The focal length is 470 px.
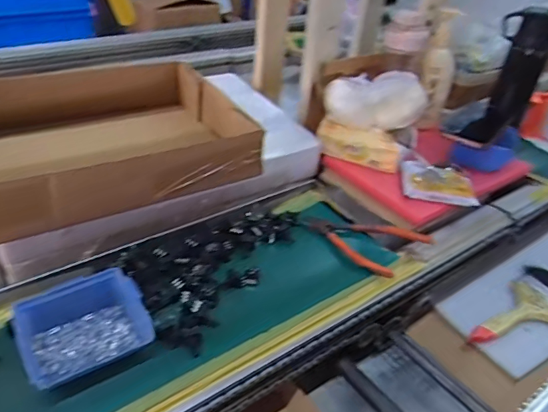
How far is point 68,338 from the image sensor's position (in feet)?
1.504

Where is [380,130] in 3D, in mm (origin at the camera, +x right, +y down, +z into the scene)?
(167, -119, 741)

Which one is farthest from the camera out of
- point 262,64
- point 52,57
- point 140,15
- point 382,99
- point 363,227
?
point 140,15

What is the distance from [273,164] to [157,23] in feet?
5.106

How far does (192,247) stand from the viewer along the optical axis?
0.565 m

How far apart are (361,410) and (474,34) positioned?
82.7 centimetres

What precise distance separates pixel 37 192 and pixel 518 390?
1.943 feet

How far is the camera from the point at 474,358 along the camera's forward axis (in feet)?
2.024

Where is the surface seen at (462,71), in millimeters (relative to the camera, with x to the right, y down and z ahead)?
(354, -252, 891)

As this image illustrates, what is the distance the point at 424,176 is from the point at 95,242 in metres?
0.461

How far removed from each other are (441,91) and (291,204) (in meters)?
0.407

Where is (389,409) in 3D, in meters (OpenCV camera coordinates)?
(0.125, 0.219, 0.508)

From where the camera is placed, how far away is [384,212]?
667 mm

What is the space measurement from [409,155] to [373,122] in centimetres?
7.5

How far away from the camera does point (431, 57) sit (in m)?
0.837

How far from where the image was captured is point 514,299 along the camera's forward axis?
0.732 m

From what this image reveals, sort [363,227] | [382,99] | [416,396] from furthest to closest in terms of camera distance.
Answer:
[382,99] > [363,227] > [416,396]

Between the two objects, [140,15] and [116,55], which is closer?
[116,55]

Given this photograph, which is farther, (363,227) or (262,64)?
(262,64)

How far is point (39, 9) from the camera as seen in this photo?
1.751 meters

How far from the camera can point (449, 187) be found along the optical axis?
0.661 metres

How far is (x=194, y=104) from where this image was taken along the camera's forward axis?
2.364 feet
